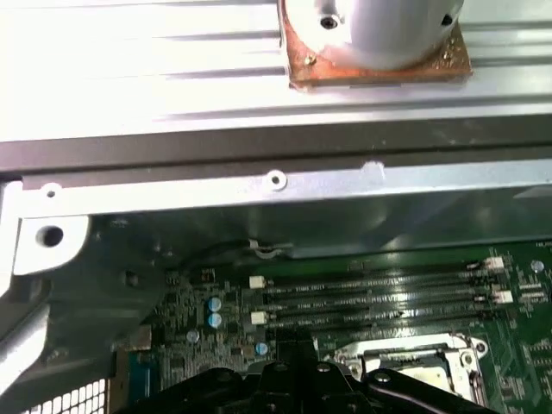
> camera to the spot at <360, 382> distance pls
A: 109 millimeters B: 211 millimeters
A
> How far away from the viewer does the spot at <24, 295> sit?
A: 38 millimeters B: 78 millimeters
B
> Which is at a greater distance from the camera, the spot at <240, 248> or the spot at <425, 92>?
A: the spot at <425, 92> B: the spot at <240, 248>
A
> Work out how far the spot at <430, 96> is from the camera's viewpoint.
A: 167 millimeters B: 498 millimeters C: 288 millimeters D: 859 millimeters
C
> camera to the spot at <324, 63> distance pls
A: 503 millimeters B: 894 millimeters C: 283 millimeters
C
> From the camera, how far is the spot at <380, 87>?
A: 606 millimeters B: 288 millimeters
B
